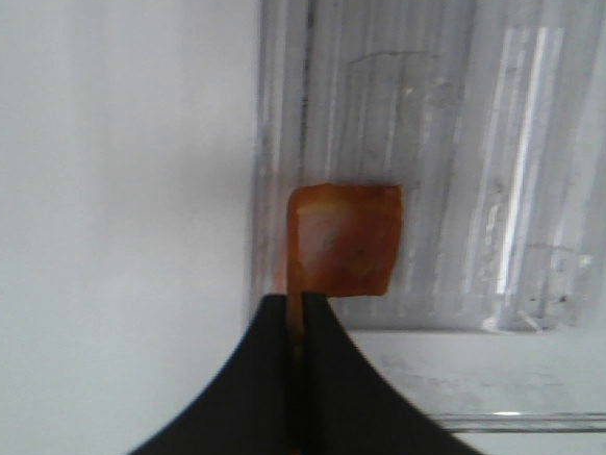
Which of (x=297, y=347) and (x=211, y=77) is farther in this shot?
(x=211, y=77)

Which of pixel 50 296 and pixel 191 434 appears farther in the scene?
pixel 50 296

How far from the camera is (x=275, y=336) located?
96 millimetres

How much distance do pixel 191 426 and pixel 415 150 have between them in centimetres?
14.2

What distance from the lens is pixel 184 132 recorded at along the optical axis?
0.594 feet

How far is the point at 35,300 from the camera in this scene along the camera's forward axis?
0.641ft

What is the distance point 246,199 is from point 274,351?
105mm

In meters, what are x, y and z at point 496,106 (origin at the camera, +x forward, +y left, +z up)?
(0.186, -0.069, 0.044)

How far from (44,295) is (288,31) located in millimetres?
133

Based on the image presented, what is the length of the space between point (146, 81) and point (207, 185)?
1.66 inches

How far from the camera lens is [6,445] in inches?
8.34

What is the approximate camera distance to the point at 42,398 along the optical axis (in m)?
0.207

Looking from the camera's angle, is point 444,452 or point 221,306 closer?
point 444,452

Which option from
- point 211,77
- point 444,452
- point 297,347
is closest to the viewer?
point 444,452

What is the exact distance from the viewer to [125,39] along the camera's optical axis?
17.0 cm

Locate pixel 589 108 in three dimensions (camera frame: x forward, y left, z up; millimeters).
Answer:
(187, -103, 43)

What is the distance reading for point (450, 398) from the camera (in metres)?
0.222

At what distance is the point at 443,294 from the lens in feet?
0.680

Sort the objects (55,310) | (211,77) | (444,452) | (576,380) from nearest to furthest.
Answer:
(444,452), (211,77), (55,310), (576,380)

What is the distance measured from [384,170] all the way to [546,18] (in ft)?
0.247

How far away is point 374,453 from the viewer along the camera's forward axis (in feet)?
0.208

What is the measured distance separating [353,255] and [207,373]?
76 millimetres

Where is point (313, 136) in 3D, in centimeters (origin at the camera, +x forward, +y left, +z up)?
(18.5, -0.4, 3.3)
